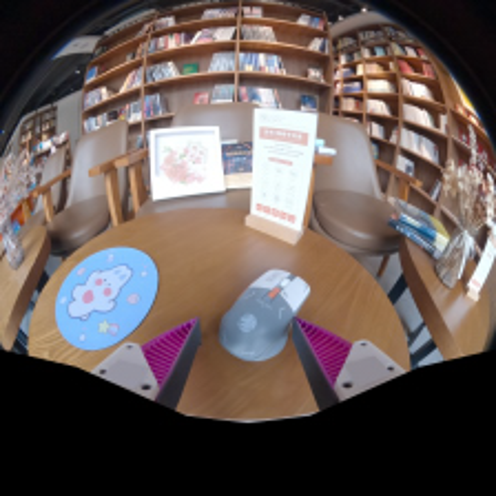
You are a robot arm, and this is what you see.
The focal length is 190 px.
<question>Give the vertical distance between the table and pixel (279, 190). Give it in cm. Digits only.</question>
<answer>8.1</answer>
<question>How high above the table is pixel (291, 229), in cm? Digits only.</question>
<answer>1.9</answer>
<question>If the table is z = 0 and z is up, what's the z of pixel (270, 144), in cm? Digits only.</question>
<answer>15.5</answer>
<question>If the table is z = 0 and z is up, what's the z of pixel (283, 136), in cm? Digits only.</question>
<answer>17.1</answer>
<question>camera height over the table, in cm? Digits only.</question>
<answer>19.6</answer>
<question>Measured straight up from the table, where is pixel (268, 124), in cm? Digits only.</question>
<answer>18.7</answer>
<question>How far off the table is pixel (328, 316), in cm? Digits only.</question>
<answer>0.0</answer>
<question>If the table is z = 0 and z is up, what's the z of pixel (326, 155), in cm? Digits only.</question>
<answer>10.5</answer>
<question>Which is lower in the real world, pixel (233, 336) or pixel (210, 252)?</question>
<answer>pixel (210, 252)</answer>
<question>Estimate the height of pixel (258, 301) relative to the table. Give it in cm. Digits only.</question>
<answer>5.1</answer>
